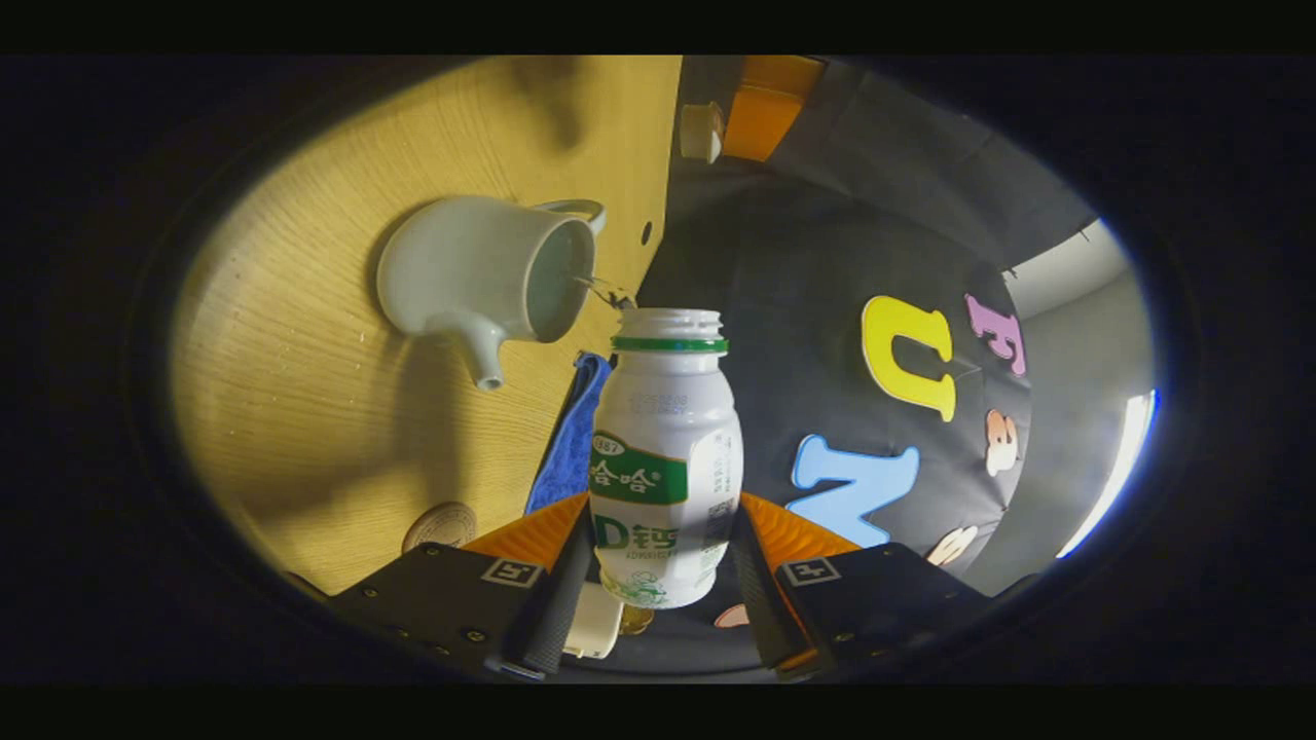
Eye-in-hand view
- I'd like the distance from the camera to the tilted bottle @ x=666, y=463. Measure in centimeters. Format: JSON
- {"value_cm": 9.7}
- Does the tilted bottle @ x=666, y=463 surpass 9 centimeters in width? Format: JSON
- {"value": false}
